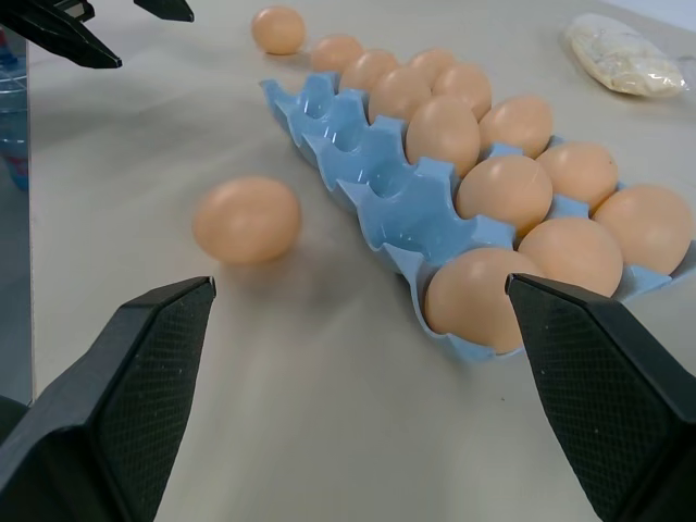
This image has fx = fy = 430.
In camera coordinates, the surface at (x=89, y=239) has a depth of 21.5 centimeters.
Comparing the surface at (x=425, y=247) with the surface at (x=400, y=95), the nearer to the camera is the surface at (x=425, y=247).
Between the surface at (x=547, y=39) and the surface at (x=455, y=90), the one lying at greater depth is the surface at (x=547, y=39).
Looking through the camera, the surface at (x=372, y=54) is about 28.7 centimeters away.
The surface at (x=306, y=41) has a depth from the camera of 44.3 centimeters.
